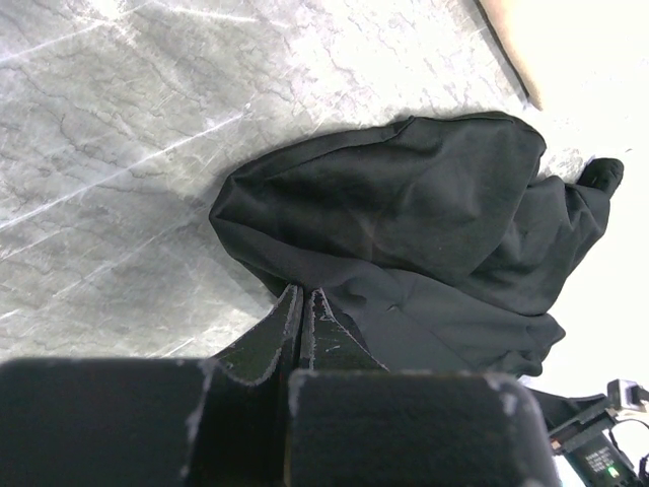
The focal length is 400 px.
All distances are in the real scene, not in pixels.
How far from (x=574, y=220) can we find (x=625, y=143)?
159 millimetres

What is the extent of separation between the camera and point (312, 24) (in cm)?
18.4

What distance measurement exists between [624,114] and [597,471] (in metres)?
0.400

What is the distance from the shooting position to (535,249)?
0.361 metres

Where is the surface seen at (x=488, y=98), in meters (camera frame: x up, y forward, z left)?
(0.103, 0.276, -0.116)

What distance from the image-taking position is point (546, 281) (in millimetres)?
405

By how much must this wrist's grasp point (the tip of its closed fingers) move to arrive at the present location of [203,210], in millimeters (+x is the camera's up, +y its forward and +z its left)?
(35, 48, 54)

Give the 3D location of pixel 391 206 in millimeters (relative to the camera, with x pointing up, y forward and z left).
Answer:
(26, 259, -45)

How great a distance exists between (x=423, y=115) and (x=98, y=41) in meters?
0.180

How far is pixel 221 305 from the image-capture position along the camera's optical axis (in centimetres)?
23.2

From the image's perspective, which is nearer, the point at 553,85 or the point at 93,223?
the point at 93,223

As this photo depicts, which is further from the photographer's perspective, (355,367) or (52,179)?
(52,179)

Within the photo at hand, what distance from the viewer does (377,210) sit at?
0.257 m

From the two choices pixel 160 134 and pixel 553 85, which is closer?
pixel 160 134

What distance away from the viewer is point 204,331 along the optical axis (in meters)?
0.234

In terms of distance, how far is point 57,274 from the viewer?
173 millimetres

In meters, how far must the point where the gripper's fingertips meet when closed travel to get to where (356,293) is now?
0.133

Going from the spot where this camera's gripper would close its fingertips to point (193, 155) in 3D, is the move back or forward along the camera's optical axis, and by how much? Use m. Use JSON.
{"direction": "forward", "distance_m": 0.033}

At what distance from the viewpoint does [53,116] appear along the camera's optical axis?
0.146m

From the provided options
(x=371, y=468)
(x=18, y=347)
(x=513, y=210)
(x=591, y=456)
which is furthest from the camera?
(x=591, y=456)

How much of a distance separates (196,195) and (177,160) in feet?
0.063

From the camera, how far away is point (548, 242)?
364mm

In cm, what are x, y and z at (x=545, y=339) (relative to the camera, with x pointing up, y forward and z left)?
(-11.5, 48.5, -27.4)

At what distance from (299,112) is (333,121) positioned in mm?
22

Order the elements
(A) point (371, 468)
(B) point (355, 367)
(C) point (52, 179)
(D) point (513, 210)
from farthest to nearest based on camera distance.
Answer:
(D) point (513, 210)
(C) point (52, 179)
(B) point (355, 367)
(A) point (371, 468)

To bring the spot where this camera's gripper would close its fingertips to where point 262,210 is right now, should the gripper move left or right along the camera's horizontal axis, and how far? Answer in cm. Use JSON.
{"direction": "left", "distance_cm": 2.6}
